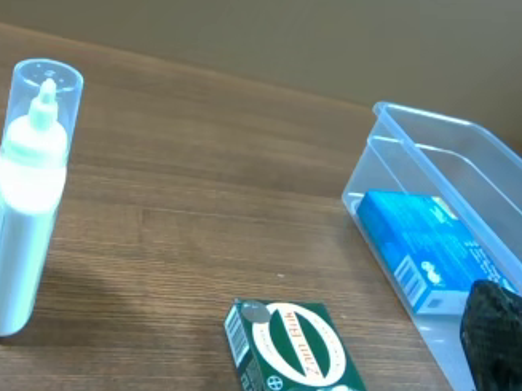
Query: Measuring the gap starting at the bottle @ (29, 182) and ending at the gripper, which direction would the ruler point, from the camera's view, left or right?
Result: right
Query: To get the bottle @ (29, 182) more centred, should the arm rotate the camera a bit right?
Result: no
